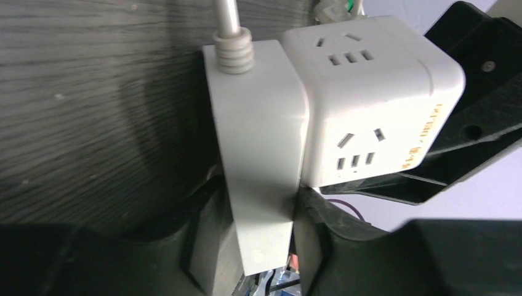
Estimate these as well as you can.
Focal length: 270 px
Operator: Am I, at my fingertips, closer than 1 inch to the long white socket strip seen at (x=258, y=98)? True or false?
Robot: false
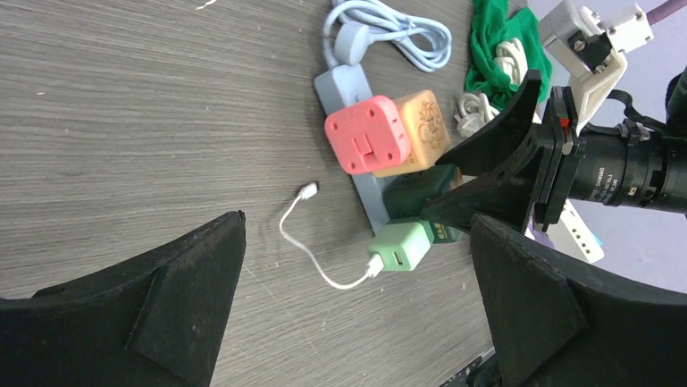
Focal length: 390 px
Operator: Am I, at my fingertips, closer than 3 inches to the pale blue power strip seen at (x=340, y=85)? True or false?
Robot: false
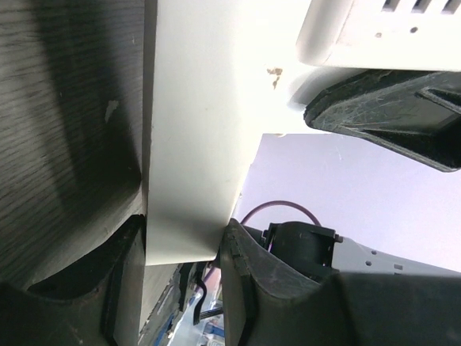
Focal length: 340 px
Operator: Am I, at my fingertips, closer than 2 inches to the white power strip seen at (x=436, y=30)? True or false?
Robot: false
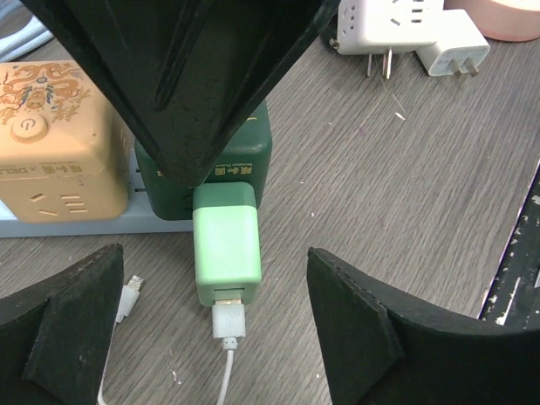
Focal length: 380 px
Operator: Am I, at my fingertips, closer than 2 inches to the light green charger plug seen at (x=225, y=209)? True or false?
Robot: true
